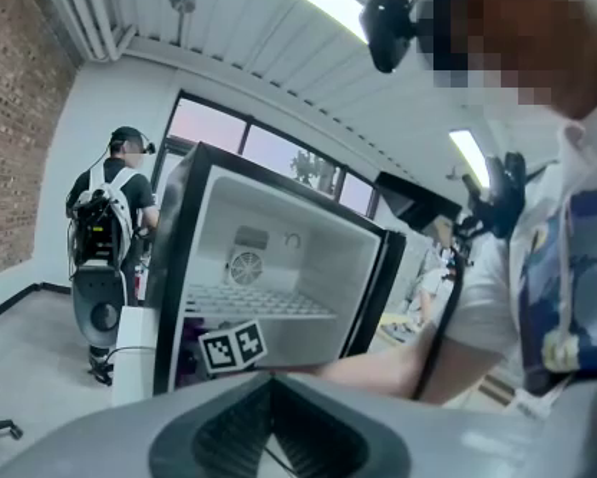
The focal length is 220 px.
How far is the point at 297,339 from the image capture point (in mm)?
510

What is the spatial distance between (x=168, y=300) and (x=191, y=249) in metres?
0.065

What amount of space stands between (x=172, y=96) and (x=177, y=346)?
2471mm

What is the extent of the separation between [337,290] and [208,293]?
0.269m

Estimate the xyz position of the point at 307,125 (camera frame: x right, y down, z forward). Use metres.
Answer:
(0.133, -1.335, 2.477)

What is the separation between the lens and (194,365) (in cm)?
32.0

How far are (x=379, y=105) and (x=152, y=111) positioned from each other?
2.242 m

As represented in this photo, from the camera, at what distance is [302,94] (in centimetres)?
222.8

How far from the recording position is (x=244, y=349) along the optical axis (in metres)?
0.292

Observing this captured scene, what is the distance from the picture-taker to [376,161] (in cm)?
307.9

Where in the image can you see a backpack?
(106,217)

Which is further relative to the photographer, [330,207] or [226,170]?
[330,207]

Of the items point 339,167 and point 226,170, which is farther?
point 339,167

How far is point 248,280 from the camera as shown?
1.525 ft

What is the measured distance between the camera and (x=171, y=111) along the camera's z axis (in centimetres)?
187.1

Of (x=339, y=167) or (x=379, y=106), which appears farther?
(x=339, y=167)

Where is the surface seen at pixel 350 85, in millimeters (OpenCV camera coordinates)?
(530, -1471, 1909)

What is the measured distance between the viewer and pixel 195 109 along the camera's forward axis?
83.67 inches
